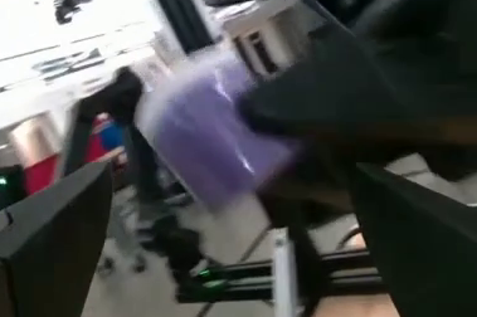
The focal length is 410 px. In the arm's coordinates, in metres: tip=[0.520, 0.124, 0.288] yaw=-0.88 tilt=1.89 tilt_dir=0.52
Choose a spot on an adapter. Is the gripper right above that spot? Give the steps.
Adapter: pixel (198, 142)
Spot straight below the gripper: (234, 180)
Error right in the picture ≈ -0.005 m
Error up in the picture ≈ 0.007 m
Picture right, in the arm's axes = (cos(yaw), sin(yaw)) = (cos(-0.88), sin(-0.88)) = (0.637, -0.771)
Picture up, in the arm's axes = (-sin(yaw), cos(yaw)) = (0.771, 0.637)
Move = error right · picture right + error up · picture up = -0.005 · (0.637, -0.771) + 0.007 · (0.771, 0.637) = (0.002, 0.008) m
Target = tip + move = (0.520, 0.124) + (0.002, 0.008) = (0.522, 0.132) m
Length of the move = √(0.002² + 0.008²) = 0.008 m
Lined up (within 0.02 m)? 0.008 < 0.02, so yes
